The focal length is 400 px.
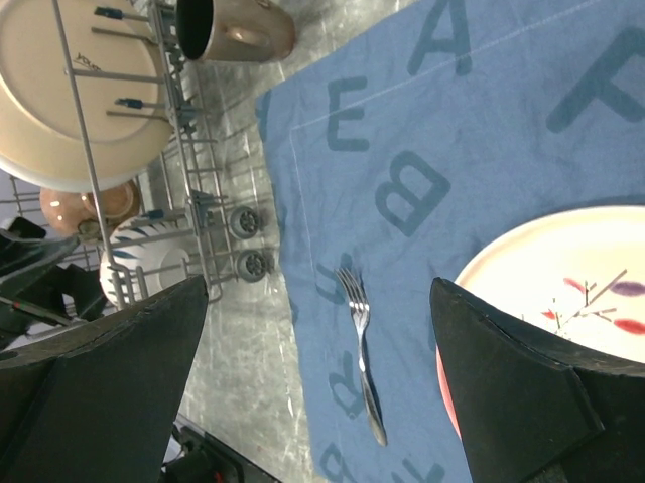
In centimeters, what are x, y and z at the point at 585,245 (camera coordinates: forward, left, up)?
(20.7, -13.4, -0.3)

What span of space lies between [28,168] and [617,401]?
1.442 ft

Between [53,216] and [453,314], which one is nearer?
[453,314]

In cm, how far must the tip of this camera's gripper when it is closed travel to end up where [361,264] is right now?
18.3

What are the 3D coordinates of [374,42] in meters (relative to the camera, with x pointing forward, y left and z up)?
(0.290, -0.033, 0.145)

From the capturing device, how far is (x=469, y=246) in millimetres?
259

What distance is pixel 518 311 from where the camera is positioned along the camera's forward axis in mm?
239

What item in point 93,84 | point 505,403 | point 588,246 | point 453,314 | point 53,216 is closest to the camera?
point 505,403

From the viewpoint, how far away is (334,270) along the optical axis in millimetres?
354

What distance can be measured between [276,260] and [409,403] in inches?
7.77

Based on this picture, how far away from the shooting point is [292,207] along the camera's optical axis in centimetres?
38.3

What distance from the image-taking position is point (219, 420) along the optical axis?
60.9 centimetres

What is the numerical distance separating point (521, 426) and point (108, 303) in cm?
46.6

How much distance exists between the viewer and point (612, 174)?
19.7 cm

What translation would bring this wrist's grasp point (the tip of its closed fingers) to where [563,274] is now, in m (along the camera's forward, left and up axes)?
(0.068, -0.134, -0.001)

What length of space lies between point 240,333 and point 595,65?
0.454m

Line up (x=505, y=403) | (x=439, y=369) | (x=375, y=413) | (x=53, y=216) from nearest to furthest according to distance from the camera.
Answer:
(x=505, y=403)
(x=439, y=369)
(x=375, y=413)
(x=53, y=216)

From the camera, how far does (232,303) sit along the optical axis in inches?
20.24

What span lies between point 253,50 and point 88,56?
0.173 m

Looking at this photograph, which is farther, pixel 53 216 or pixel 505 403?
pixel 53 216

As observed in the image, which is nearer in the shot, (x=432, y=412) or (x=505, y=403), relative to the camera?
(x=505, y=403)

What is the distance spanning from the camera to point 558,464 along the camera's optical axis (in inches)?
2.72

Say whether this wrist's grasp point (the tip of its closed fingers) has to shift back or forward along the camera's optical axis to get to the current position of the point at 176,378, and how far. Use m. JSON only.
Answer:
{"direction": "back", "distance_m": 0.026}

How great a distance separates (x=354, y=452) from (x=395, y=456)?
5.4 centimetres

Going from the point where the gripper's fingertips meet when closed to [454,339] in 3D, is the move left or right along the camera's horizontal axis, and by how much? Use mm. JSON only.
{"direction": "right", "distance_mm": 43}

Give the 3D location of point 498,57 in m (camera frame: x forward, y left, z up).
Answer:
(0.227, -0.097, 0.105)

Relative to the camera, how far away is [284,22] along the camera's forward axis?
33.8cm
